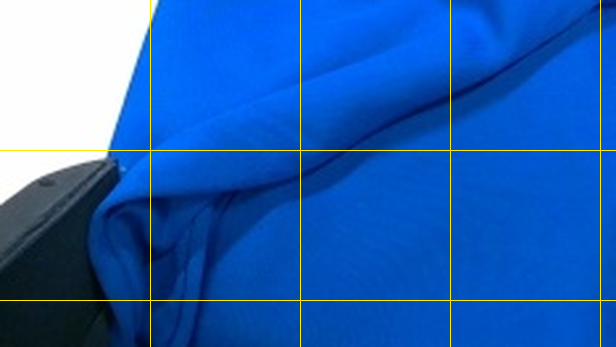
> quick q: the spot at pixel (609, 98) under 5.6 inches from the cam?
Yes
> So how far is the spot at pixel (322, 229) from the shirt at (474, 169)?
Approx. 1.1 inches
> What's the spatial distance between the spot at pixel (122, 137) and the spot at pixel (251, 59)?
Approx. 1.0 inches
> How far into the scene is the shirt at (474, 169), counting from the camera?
Approx. 3.6 inches
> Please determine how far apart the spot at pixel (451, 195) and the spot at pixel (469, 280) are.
Approx. 0.5 inches
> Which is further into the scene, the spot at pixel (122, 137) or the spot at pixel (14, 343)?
The spot at pixel (122, 137)
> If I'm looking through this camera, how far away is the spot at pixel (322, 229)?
Approx. 3.5 inches
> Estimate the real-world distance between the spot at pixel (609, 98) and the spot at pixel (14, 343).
Approx. 3.8 inches
